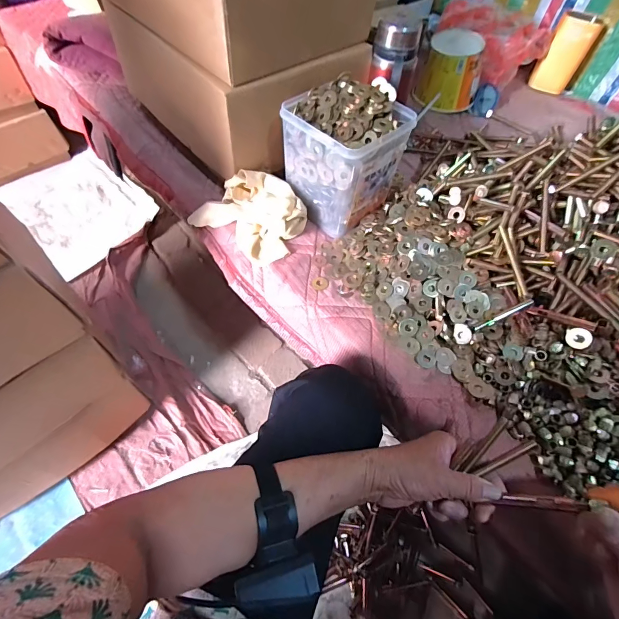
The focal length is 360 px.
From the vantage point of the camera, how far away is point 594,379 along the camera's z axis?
0.42m

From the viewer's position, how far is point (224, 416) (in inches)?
33.89

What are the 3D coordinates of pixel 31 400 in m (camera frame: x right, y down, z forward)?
(-0.451, 0.147, 0.576)

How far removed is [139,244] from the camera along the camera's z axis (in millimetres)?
1078

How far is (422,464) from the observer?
34.1cm

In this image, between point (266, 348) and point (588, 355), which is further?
point (266, 348)

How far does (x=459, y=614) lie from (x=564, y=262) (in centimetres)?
68.2

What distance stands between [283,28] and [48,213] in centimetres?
104.6

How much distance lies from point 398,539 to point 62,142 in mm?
1524

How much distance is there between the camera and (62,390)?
0.61m

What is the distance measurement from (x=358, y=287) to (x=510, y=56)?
2.204 ft

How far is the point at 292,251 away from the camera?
0.56 metres

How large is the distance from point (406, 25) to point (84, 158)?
3.824 feet

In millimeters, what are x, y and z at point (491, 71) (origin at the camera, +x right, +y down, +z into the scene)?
(395, -518, 773)

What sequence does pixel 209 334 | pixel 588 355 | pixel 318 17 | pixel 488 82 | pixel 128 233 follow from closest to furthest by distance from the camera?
1. pixel 588 355
2. pixel 318 17
3. pixel 488 82
4. pixel 209 334
5. pixel 128 233

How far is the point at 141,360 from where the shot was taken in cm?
91.7

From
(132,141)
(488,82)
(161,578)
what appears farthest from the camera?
(488,82)

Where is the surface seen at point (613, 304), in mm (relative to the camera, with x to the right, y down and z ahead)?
(358, -6, 419)

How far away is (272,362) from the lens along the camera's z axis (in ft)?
3.09

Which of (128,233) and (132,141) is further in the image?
(128,233)

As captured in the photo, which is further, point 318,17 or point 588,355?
point 318,17

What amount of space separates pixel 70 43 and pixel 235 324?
0.70 metres

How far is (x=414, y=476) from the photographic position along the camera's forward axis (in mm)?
338
